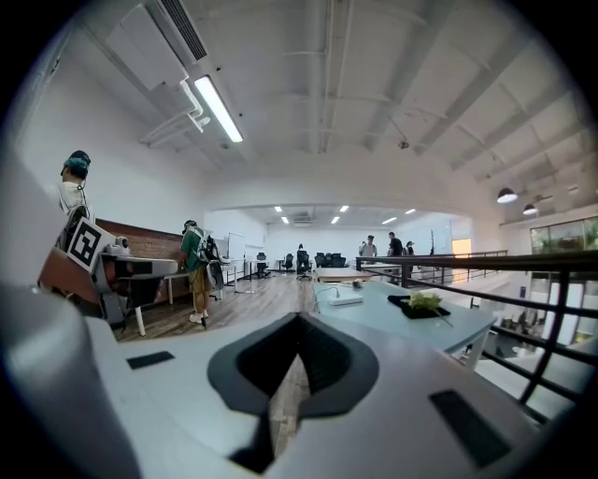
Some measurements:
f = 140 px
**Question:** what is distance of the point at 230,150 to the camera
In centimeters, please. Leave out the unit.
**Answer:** 267

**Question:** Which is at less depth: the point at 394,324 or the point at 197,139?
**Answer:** point at 394,324

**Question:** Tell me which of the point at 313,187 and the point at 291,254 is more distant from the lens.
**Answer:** point at 291,254

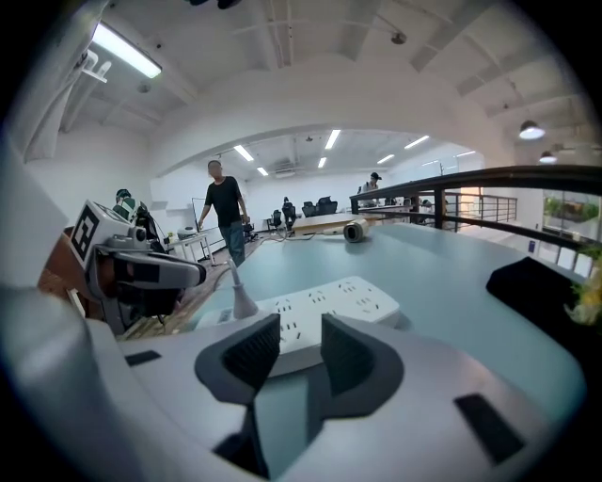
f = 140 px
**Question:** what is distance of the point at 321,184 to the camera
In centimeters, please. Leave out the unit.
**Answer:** 598

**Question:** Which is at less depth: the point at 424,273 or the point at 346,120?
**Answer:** point at 424,273

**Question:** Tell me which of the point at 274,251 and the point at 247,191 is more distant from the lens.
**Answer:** point at 247,191

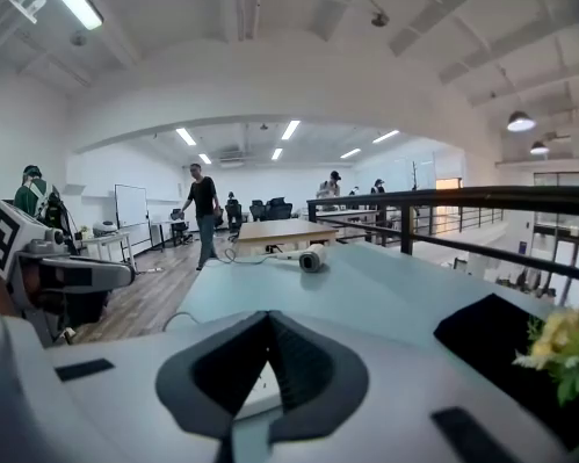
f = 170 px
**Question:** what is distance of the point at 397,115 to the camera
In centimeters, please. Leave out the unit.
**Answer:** 243

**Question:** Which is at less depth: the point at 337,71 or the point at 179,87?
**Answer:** point at 179,87

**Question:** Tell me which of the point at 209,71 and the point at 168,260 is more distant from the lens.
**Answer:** point at 168,260

